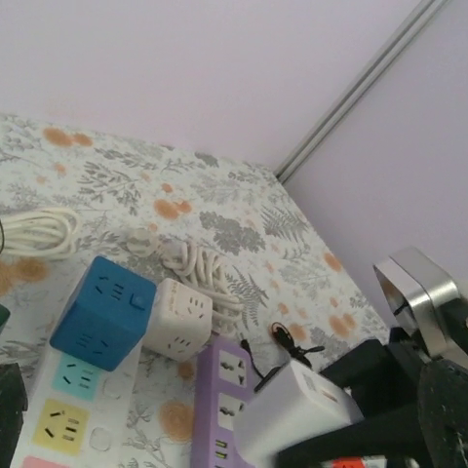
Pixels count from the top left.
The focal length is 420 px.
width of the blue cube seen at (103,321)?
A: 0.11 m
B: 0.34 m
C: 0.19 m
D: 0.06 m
D
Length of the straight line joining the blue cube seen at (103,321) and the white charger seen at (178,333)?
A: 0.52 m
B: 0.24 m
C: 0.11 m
C
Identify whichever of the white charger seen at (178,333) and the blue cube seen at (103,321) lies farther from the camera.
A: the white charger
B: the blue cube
A
